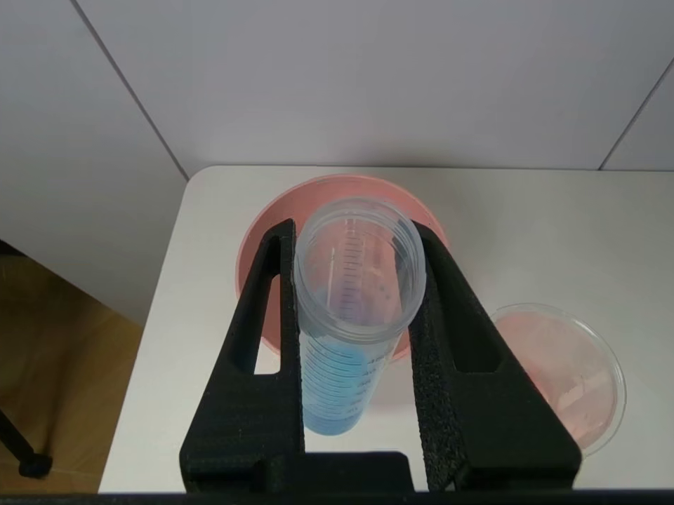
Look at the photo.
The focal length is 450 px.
Q: Would you say the point at column 632, row 238 sits under 80 centimeters away from the camera? Write 1 for yes and 0 for no.
A: 1
Q: Is it more than 90 centimeters from the camera to the point at column 25, row 308? Write 1 for yes and 0 for no.
A: 1
Q: Range to the point at column 624, row 226? Reply in plain English.
A: Approximately 39.2 centimeters.
Q: Has the point at column 635, row 174 got more than 20 centimeters of space between it and the camera? Write 1 for yes and 0 for no.
A: 1
Q: For this image, determine the depth of the point at column 114, row 179. Reply in plain English.
A: That's 50.3 centimeters.
Q: How far is the point at column 403, row 363 from where the picture was taken? Reply in plain English.
A: 36.3 centimeters from the camera.
Q: Depth to the point at column 540, row 145, please. Reply in plain English.
A: That's 39.5 centimeters.
Q: Estimate, in the real 3D scene, the distance from the point at column 403, row 363 to the point at column 632, row 238. Reply in plain English.
A: Best guess: 21.8 centimeters.
